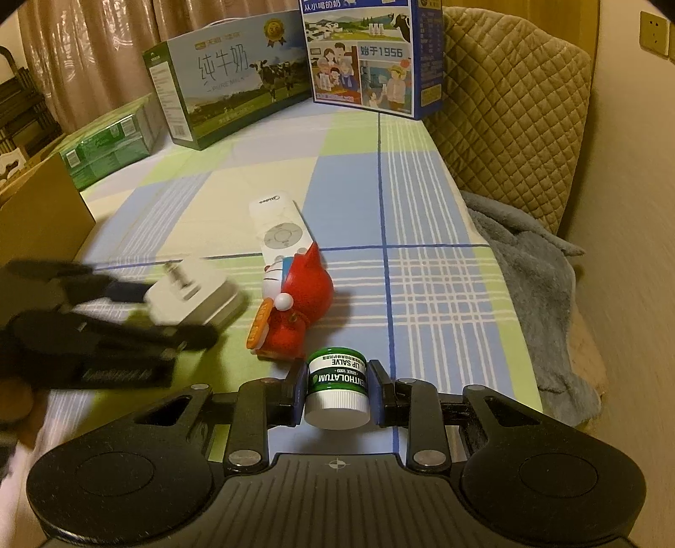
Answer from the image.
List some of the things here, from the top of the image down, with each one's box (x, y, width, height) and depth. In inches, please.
- blue milk carton box: [300, 0, 144, 119], 14.5 in
- brown quilted chair: [424, 7, 168, 226], 19.4 in
- green milk carton box: [143, 10, 168, 140], 15.2 in
- green tissue pack: [57, 94, 108, 97], 16.7 in
- gray cloth: [462, 191, 139, 235], 19.3 in
- white remote control: [249, 191, 64, 74], 10.0 in
- red toy figurine: [246, 242, 88, 118], 7.0 in

